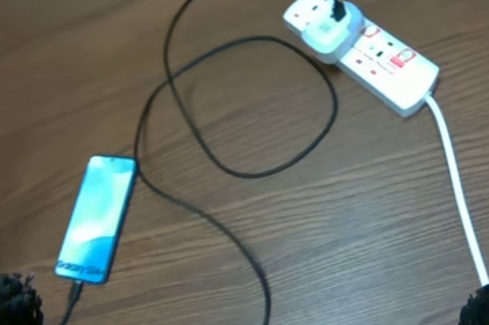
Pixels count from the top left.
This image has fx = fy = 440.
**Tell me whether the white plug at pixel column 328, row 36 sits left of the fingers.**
no

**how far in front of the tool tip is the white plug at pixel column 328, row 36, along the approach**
approximately 429 millimetres

